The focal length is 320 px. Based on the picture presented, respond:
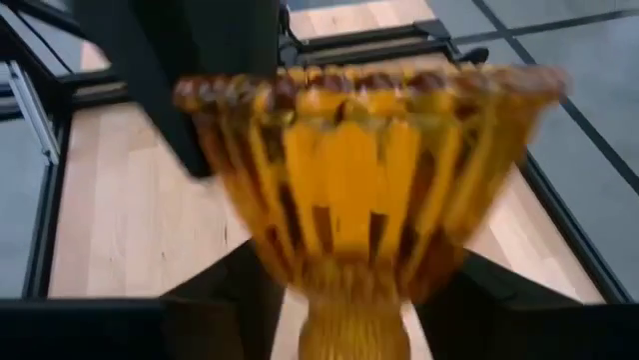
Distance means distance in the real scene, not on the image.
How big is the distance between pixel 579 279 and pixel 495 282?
0.523 metres

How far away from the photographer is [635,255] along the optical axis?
1313 millimetres

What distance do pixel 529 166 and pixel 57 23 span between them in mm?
745

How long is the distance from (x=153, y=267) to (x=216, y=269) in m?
0.430

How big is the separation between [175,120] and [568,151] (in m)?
1.958

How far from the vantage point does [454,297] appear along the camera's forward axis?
0.072 m

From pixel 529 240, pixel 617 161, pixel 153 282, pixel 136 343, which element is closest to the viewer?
pixel 136 343

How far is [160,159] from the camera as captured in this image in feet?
1.704

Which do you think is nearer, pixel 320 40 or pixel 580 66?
pixel 320 40

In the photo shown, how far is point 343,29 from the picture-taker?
68.8cm

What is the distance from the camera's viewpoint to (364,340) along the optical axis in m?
0.075

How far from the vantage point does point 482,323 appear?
0.204ft

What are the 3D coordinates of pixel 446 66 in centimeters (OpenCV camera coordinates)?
(25.7, -22.2, 64.4)

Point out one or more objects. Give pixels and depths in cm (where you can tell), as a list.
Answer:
- stem [348,320]: 7.6 cm
- amber candle stick holder [348,171]

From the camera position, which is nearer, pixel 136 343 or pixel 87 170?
pixel 136 343

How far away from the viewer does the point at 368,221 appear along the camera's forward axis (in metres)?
0.061

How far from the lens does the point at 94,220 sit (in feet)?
1.525

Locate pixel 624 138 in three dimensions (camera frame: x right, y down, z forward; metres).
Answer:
(1.485, -0.189, 1.557)
